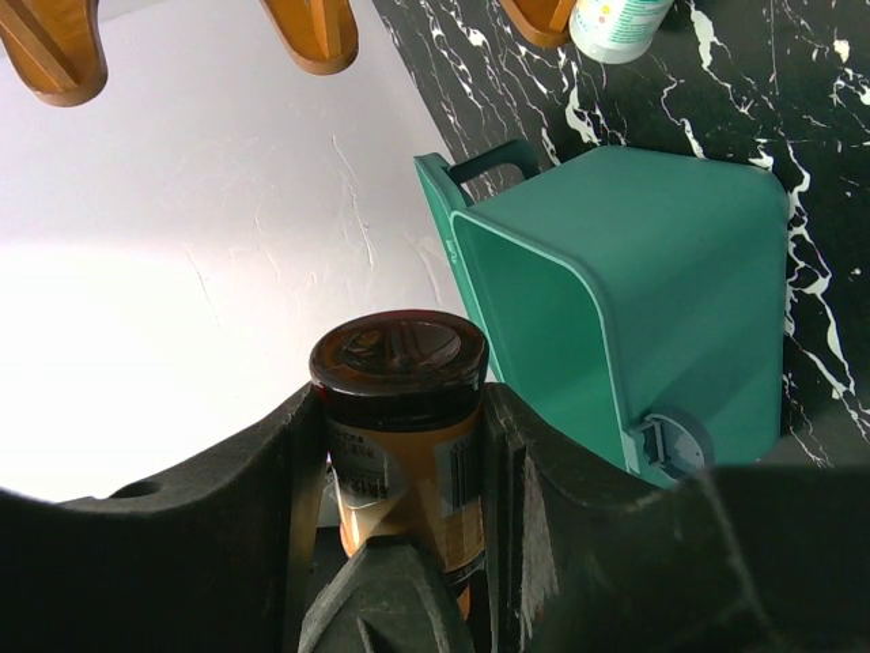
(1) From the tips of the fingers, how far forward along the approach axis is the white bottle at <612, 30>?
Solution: Something like 0.198 m.
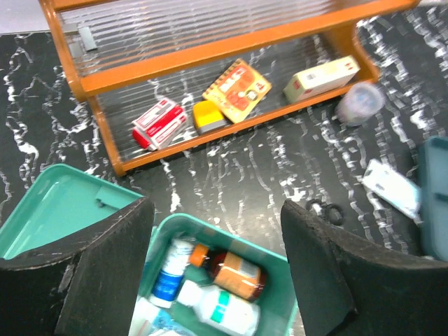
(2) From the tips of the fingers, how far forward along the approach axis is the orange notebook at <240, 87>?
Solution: Something like 0.333 m.
